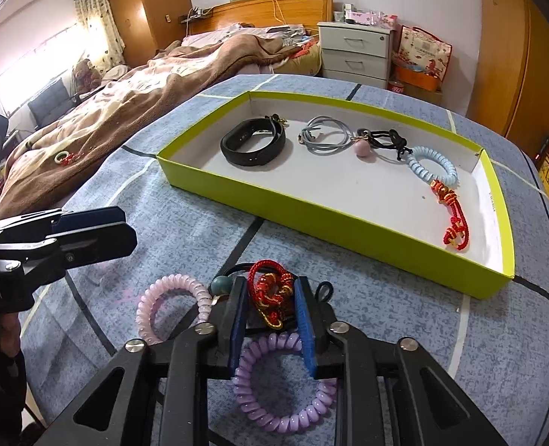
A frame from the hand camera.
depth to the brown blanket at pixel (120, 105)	22.5 in
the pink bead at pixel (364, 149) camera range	7.2 in
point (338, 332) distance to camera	2.9 in
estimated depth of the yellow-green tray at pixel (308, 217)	5.2 in
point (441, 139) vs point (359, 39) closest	Point (441, 139)
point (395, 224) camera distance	5.7 in
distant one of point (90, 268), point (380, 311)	Point (90, 268)
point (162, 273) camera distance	5.6 in
